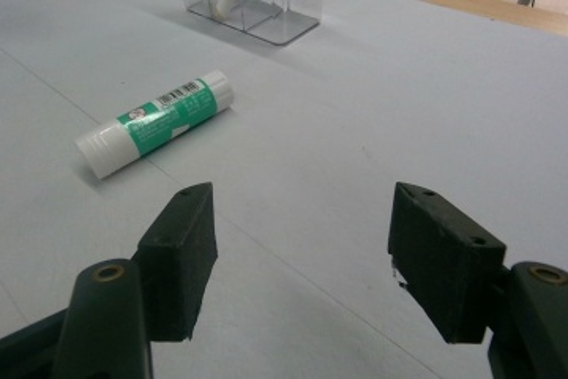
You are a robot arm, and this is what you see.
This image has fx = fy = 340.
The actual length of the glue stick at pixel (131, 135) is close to 3.7 inches.
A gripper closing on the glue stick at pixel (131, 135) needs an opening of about 1.0 inches.
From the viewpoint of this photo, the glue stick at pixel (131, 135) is 7.4 inches away.
